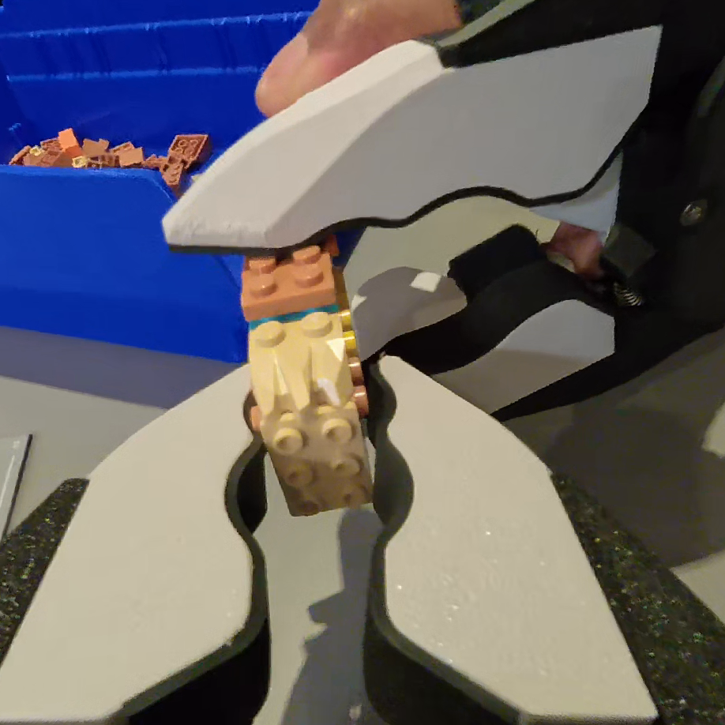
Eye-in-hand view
[request] How far away from the viewer does the lego build at pixel (312, 425) sit?
[a] 4.0 inches
[b] 6.7 inches
[c] 18.3 inches
[d] 11.1 inches
[reply] [a] 4.0 inches
[request] Work out how far point (31, 685) is from the camera's viewpoint.
[a] 2.4 inches
[b] 1.7 inches
[reply] [a] 2.4 inches
[request] What distance is point (702, 268) from the camera at?
[a] 24.5 inches
[b] 6.0 inches
[c] 12.1 inches
[d] 3.0 inches
[reply] [b] 6.0 inches
[request] What's the straight distance from point (702, 268) over to the lego build at pixel (312, 425)?
[a] 4.1 inches
[b] 2.4 inches
[reply] [a] 4.1 inches
[request] camera to point (598, 584) longer than camera to point (292, 324)?
[a] Yes
[b] No
[reply] [b] No
